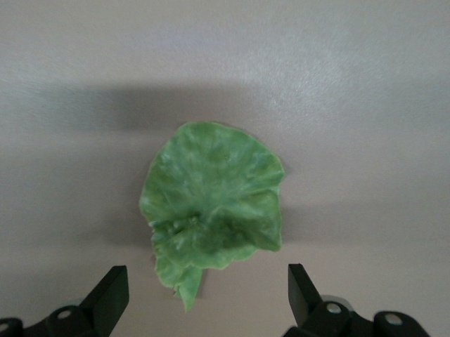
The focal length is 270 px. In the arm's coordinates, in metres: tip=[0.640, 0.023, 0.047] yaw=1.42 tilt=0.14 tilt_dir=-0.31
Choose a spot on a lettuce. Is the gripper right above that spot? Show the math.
Lettuce: at (211, 210)
Going straight down, the gripper lands at: (213, 232)
Offset right in the picture: about 0.000 m
Offset up in the picture: about 0.016 m
Picture right, in the arm's axes = (cos(yaw), sin(yaw)) = (cos(1.42), sin(1.42)) = (0.150, 0.989)
Picture up, in the arm's axes = (-sin(yaw), cos(yaw)) = (-0.989, 0.150)
Move = offset right * picture right + offset up * picture up = 0.000 * (0.150, 0.989) + 0.016 * (-0.989, 0.150) = (-0.016, 0.002) m
Target = tip + move = (0.640, 0.023) + (-0.016, 0.002) = (0.624, 0.025) m
Length of the move = sqrt((-0.016)^2 + 0.002^2) = 0.016 m
Lined up (within 0.02 m)? 0.016 < 0.02, so yes
